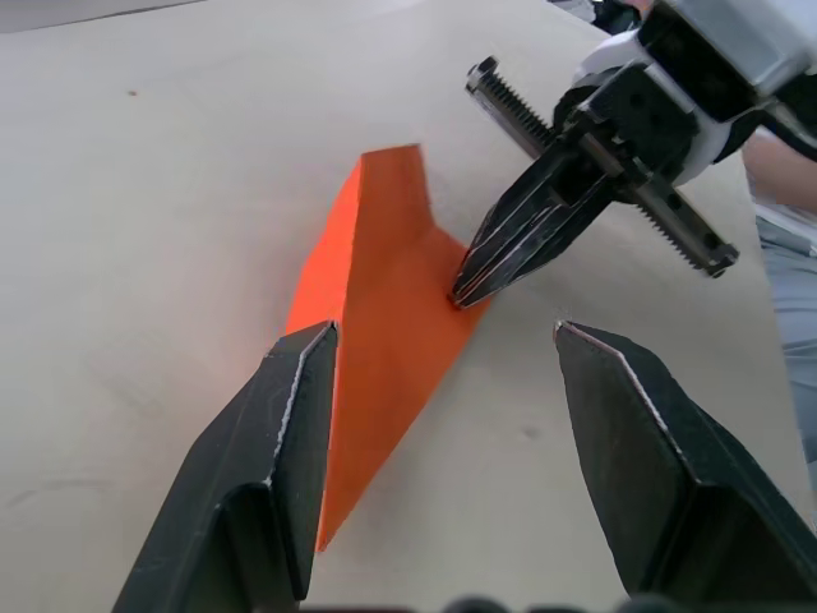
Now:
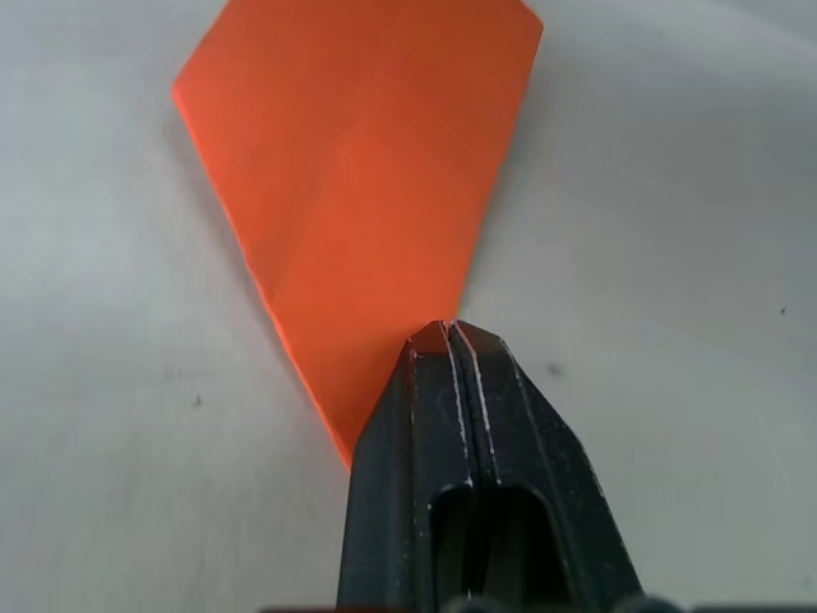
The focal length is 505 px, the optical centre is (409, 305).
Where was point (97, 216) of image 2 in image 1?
[269, 292]
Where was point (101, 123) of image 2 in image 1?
[277, 240]
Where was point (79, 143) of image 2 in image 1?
[263, 249]
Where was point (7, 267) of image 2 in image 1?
[215, 311]
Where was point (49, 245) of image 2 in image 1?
[239, 303]
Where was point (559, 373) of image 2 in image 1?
[536, 443]
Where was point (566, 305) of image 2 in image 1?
[546, 404]
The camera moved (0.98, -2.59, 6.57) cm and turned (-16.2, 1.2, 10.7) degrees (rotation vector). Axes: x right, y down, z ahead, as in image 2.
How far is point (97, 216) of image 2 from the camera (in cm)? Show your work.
In image 1: (269, 292)
Lens distortion: small
Without the rotation = (269, 292) rotated by (16.2, -1.2, -10.7) degrees = (238, 174)
Disparity in x = 238 - 97 = 141 px
Pixels from centre = 238 - 409 = -171 px
Depth = (focal length * move right - pixels from centre * move ahead) / disparity = (505 * 0.98 - (-171) * 6.57) / 141 = (494.9 - (-1123.47)) / 141 = 1618.37 / 141 = 11.5 cm
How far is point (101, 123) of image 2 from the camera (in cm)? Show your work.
In image 1: (277, 240)
Lens distortion: small
Without the rotation = (277, 240) rotated by (16.2, -1.2, -10.7) degrees = (231, 115)
Disparity in x = 231 - 101 = 130 px
Pixels from centre = 231 - 409 = -178 px
Depth = (focal length * move right - pixels from centre * move ahead) / disparity = (505 * 0.98 - (-178) * 6.57) / 130 = (494.9 - (-1169.46)) / 130 = 1664.36 / 130 = 12.8 cm
